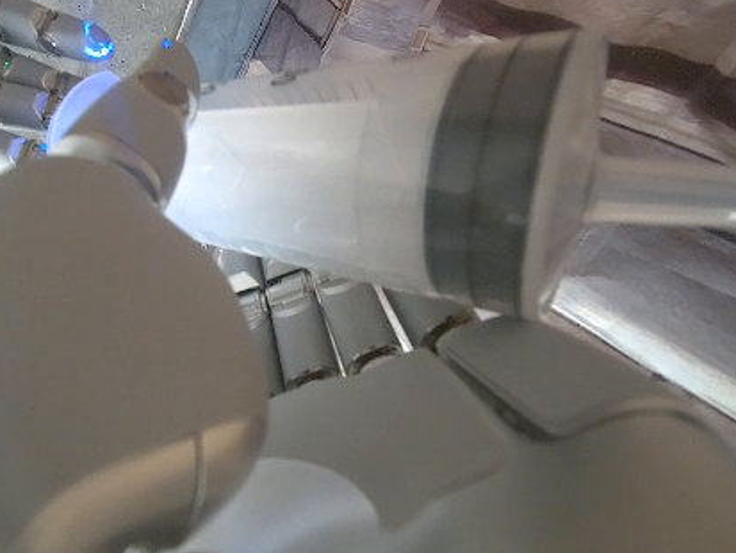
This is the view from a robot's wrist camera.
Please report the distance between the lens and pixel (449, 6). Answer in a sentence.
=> I'd say 522 millimetres.
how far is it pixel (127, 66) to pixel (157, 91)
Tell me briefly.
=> Looks like 834 millimetres.
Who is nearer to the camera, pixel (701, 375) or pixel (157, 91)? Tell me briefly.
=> Pixel (157, 91).
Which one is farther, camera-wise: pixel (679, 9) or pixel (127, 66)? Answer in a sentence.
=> Pixel (127, 66) is deeper.
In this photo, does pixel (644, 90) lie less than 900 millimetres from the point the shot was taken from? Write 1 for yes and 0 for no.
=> 1
